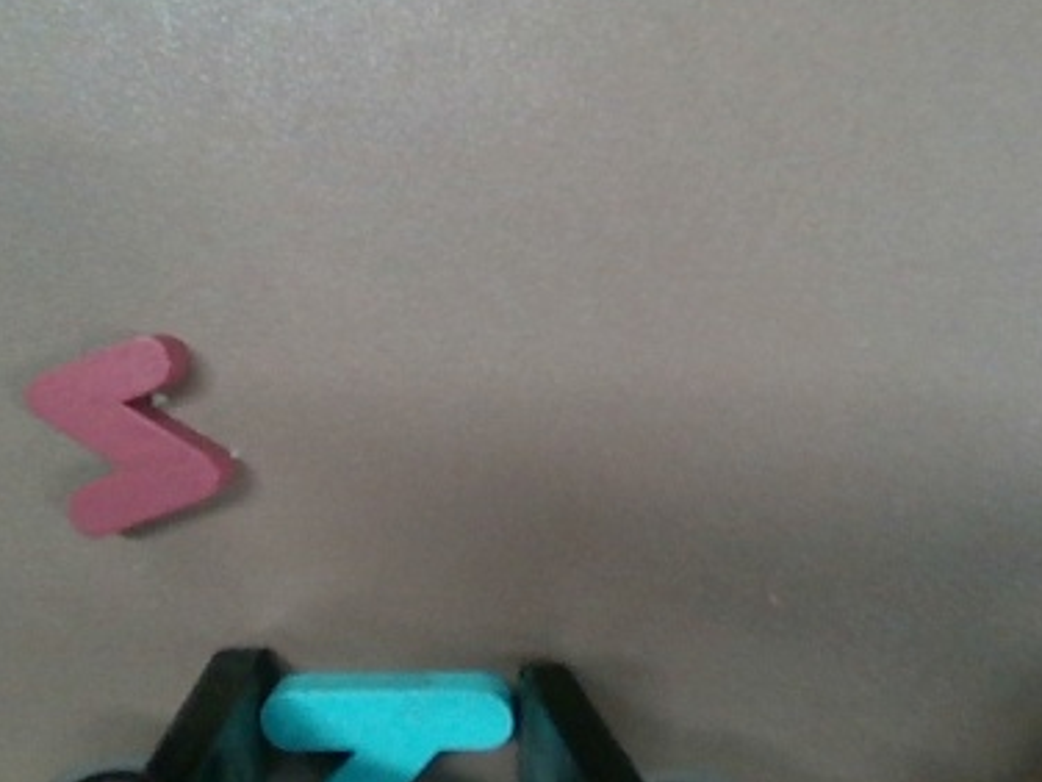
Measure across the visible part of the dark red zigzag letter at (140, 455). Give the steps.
Physical size ≈ 2.5 cm
Opposite edges: (101, 347), (164, 519)
Size in pixels = √((164 − 101)² + (519 − 347)²) = 183 px
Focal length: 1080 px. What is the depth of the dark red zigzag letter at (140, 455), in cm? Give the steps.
Depth = focal length × physical size / size in pixels = 1080 × 2.5 / 183 = 14.8 cm
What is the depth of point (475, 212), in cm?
15.0
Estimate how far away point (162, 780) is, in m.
0.123
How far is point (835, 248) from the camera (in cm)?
14.7
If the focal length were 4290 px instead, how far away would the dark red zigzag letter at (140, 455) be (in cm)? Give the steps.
Depth = focal length × physical size / size in pixels = 4290 × 2.5 / 183 = 58.6 cm
